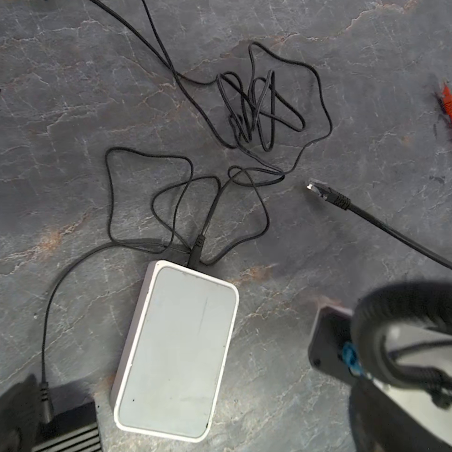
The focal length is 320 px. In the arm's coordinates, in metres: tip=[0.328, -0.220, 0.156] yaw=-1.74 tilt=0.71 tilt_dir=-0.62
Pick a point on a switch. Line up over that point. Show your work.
Switch: at (177, 354)
Going straight down, the gripper lands at: (111, 332)
Error right in the picture ≈ 0.042 m
Error up in the picture ≈ -0.013 m
Picture right, in the arm's axes = (cos(yaw), sin(yaw)) = (cos(-1.74), sin(-1.74)) = (-0.168, -0.986)
Picture up, in the arm's axes = (-sin(yaw), cos(yaw)) = (0.986, -0.168)
Move = error right × picture right + error up × picture up = 0.042 × (-0.168, -0.986) + (-0.013) × (0.986, -0.168) = (-0.020, -0.039) m
Target = tip + move = (0.328, -0.220) + (-0.020, -0.039) = (0.308, -0.259) m
Distance to move = √((-0.020)² + (-0.039)²) = 0.044 m
Lined up before the move (within 0.02 m)? 0.044 ≥ 0.02, so no
